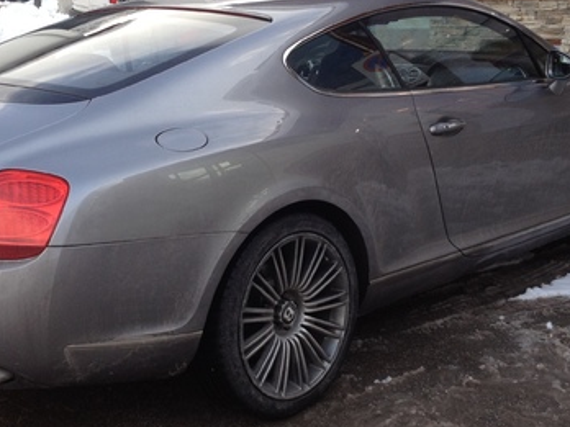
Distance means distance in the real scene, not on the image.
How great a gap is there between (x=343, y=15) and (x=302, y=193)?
3.07ft

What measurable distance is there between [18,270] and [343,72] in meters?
1.60

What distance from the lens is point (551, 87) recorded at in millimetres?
4441

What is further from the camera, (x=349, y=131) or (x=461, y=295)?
(x=461, y=295)

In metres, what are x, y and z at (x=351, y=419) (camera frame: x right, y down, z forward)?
(0.24, 0.76, 3.32)

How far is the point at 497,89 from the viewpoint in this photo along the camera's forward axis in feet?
13.7

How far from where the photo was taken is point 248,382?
10.3 ft

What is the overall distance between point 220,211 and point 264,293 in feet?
1.35

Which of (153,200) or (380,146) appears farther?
(380,146)

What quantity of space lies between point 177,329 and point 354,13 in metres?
1.62

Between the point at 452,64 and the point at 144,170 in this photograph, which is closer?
the point at 144,170

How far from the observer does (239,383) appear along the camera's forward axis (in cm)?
313

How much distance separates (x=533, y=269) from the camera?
16.6ft

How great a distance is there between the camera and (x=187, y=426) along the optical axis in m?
3.27

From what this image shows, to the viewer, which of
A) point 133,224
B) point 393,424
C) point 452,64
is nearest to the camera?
point 133,224

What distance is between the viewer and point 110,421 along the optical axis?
3.31 m

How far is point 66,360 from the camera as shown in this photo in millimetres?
2766

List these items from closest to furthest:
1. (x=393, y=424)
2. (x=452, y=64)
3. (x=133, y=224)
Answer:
(x=133, y=224)
(x=393, y=424)
(x=452, y=64)

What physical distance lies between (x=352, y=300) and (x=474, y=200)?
0.86 metres

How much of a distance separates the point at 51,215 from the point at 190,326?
611mm

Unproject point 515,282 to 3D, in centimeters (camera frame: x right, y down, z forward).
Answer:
(124, 37, 484)

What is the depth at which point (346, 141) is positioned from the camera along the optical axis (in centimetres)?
340

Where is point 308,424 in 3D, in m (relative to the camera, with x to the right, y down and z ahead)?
(0.09, 0.77, 3.28)
